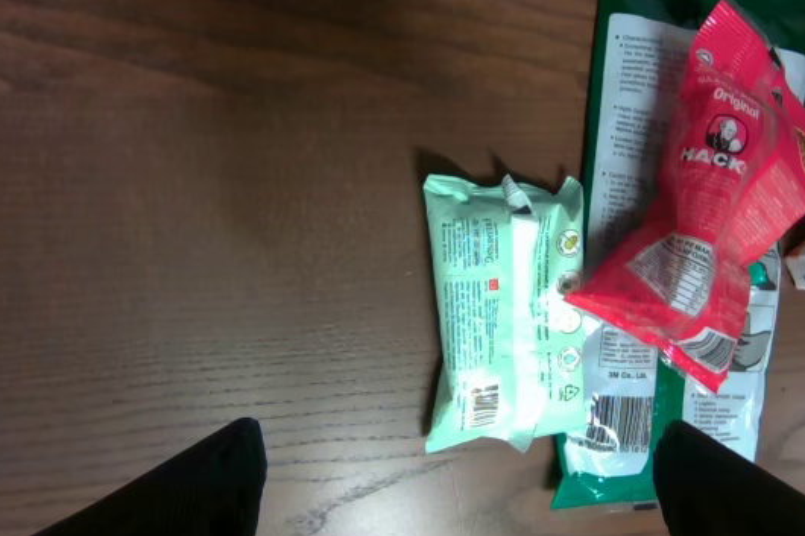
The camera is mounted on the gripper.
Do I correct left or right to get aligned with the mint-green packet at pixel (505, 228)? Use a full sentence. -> From the hand's current position, the mint-green packet at pixel (505, 228) is to the right.
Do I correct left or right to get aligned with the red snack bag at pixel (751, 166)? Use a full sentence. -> From the hand's current position, the red snack bag at pixel (751, 166) is to the right.
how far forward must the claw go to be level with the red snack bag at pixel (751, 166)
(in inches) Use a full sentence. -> The along-axis distance from the fingertips to the red snack bag at pixel (751, 166) works out to 5.6 in.
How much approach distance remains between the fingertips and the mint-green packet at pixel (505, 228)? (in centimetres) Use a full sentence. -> The along-axis distance from the fingertips to the mint-green packet at pixel (505, 228) works out to 13.7 cm.
